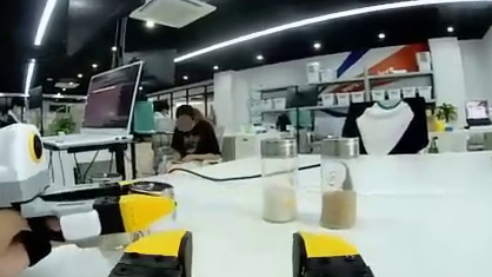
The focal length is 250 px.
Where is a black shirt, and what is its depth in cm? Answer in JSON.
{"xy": [195, 142], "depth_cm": 233.8}
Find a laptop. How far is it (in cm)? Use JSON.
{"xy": [112, 88], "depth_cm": 80.6}
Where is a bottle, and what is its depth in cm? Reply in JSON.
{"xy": [340, 151], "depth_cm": 30.1}
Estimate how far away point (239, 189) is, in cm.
56.2
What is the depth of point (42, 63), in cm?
440.3
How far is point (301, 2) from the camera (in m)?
3.72
